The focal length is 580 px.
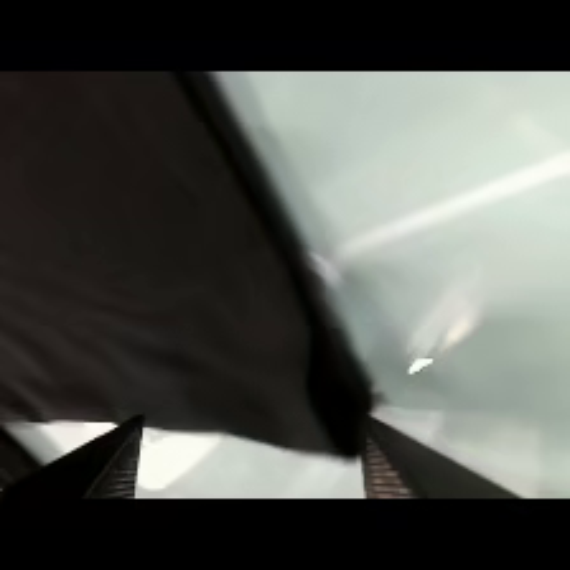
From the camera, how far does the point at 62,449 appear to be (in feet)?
1.277

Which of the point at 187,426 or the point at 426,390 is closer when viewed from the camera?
the point at 426,390

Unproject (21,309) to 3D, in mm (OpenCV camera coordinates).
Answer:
(-114, -4, 296)

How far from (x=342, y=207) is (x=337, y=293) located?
0.028 meters

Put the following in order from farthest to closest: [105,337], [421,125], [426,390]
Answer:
[105,337] > [426,390] > [421,125]

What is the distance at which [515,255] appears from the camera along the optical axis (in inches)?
4.97

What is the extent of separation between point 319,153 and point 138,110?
0.058 meters

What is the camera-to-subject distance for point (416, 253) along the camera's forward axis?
14.0 cm

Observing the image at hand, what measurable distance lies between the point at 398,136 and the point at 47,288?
189 mm

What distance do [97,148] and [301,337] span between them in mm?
88

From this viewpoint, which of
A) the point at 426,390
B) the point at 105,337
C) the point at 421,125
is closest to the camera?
the point at 421,125

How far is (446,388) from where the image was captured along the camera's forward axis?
0.529 feet

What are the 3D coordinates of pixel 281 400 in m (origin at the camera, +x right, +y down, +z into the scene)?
(0.012, 0.030, 0.211)

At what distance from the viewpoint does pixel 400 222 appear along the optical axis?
0.138 metres

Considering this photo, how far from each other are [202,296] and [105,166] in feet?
0.173

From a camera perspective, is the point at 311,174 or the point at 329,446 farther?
the point at 329,446

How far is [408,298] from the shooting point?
0.150 meters

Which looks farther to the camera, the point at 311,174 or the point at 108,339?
the point at 108,339

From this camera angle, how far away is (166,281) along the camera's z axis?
0.677ft

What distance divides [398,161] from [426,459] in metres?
0.078

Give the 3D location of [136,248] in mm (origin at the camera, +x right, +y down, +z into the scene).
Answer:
(-39, -24, 205)

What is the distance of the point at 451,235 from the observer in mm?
132

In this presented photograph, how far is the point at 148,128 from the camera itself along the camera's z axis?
16.7cm
